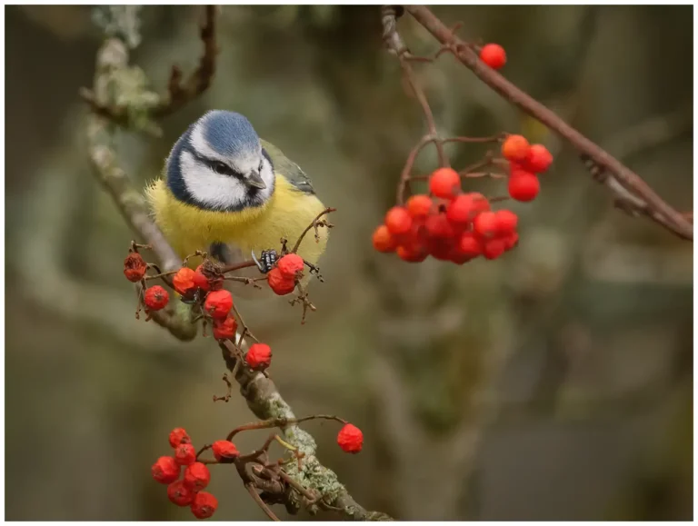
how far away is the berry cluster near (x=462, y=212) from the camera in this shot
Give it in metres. 0.292 metres.
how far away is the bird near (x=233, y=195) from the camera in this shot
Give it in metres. 0.337 metres.
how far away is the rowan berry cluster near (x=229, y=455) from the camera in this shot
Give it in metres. 0.319 metres.
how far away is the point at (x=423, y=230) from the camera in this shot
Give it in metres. 0.299 metres.
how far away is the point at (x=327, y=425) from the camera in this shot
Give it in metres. 0.342 metres.
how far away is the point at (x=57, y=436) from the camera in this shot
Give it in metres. 0.442 metres.
